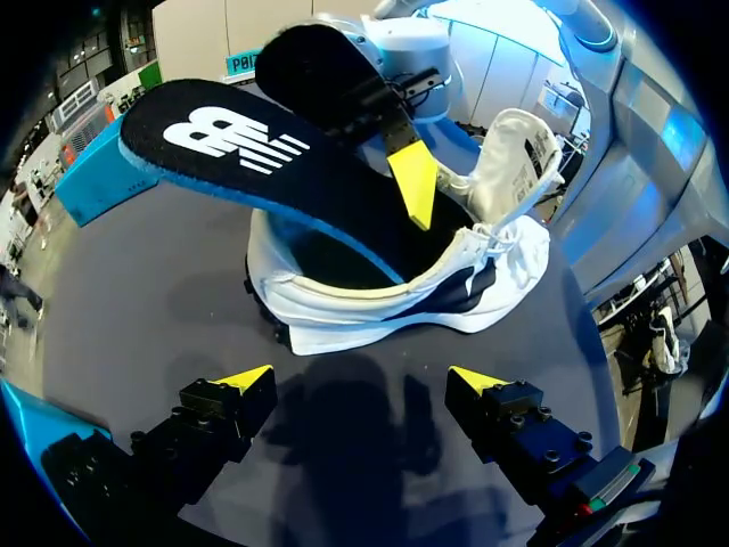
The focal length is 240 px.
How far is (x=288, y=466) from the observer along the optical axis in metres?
0.141

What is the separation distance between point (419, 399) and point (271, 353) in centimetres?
12.9

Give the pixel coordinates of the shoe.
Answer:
(387,309)

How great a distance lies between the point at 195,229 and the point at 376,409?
0.290 meters

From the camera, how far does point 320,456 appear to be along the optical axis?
0.486 feet

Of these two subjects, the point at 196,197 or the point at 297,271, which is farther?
the point at 196,197

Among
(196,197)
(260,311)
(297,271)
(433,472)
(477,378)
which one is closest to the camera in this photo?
(477,378)

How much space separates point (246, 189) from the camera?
6.2cm

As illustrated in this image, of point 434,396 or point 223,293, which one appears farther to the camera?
point 223,293

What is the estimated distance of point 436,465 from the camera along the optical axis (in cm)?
14.7

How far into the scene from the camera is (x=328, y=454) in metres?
0.150

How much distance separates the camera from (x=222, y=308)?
203mm

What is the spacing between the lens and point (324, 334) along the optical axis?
17.2 centimetres

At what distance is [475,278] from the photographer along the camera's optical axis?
0.501 feet

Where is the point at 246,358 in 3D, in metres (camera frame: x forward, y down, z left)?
(0.183, 0.068, 0.100)

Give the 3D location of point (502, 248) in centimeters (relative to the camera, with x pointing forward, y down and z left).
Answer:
(14.2, -2.0, -9.5)

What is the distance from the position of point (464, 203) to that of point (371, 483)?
0.229 m

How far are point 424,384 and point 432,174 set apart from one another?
6.29 inches
